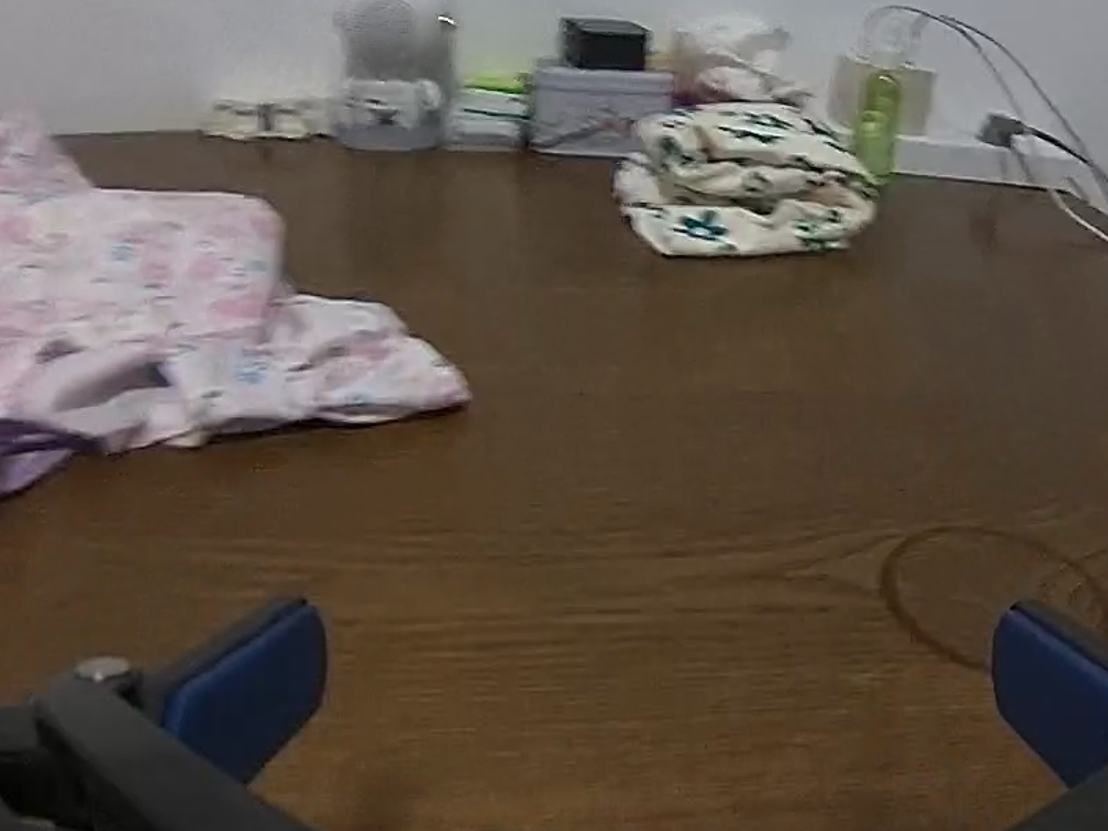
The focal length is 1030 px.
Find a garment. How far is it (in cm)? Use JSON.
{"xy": [720, 175], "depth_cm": 59.5}
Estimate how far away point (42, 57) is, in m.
0.71
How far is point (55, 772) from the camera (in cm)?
7.6
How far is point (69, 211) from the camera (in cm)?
41.7
